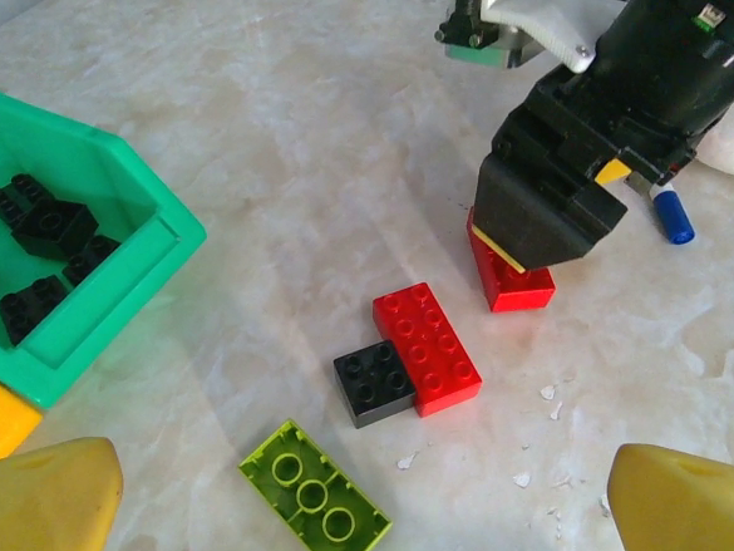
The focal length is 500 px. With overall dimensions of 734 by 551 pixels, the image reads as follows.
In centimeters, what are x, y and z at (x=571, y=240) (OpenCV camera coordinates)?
(8.6, -1.5, 20.9)

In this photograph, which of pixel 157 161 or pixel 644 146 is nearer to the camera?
pixel 644 146

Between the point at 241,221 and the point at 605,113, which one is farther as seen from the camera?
the point at 241,221

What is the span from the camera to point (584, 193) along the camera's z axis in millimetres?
206

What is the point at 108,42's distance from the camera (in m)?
0.445

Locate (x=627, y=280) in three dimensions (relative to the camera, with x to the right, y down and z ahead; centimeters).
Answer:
(15.4, 0.3, 29.2)

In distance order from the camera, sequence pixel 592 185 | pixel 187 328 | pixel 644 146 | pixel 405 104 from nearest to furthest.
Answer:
pixel 644 146 → pixel 592 185 → pixel 187 328 → pixel 405 104

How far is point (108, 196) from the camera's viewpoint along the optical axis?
0.283 meters

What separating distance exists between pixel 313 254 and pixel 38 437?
175 mm

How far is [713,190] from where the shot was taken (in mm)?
333

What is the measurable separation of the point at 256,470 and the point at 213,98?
0.302 meters

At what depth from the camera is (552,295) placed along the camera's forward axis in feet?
0.942

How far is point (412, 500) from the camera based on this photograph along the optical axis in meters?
0.224

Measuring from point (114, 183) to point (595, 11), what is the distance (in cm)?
24.8

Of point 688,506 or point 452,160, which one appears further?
point 452,160

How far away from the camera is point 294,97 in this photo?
397 mm

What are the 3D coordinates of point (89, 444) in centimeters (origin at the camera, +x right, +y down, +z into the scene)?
(-4.9, 3.0, 8.5)

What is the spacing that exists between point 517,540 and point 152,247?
228mm

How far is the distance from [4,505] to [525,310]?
0.258m

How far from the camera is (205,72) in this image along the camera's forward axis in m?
0.418

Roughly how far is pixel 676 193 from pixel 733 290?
77 millimetres

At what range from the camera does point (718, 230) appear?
1.029 ft

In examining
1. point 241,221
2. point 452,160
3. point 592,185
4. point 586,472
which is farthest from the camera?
point 452,160
